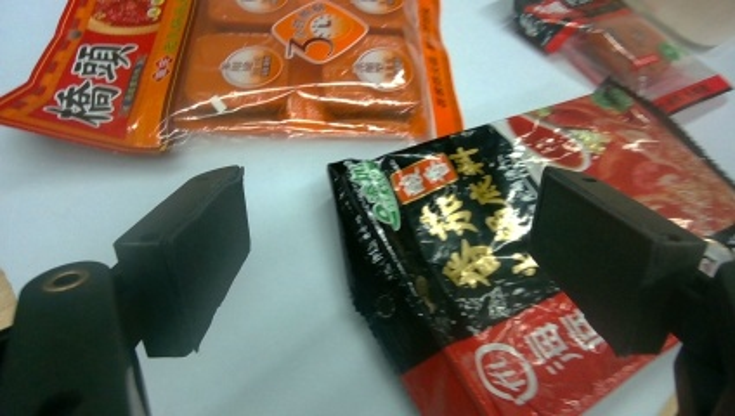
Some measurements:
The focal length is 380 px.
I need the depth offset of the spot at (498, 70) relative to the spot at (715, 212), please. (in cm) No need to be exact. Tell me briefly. Around 9 cm deeper.
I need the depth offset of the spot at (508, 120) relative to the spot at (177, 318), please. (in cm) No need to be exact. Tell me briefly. Around 13 cm deeper.
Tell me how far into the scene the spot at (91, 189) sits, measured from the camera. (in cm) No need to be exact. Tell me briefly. The depth is 20 cm.
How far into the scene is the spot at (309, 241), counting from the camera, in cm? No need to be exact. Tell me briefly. The spot at (309, 241) sits about 20 cm away.
